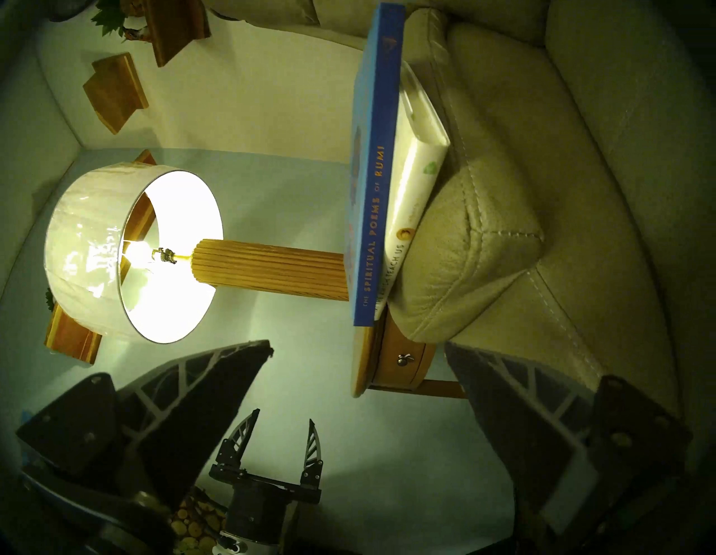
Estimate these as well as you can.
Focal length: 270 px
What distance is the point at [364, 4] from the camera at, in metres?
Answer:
Maybe 0.357 m.
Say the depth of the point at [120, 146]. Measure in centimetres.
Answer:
It's roughly 135.8 cm from the lens.
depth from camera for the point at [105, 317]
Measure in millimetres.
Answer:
Close to 504 mm.
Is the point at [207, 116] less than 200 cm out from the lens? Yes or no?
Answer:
yes
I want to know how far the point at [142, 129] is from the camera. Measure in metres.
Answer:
Its depth is about 1.257 m.
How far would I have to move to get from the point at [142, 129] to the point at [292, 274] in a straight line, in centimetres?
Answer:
approx 139.7 cm
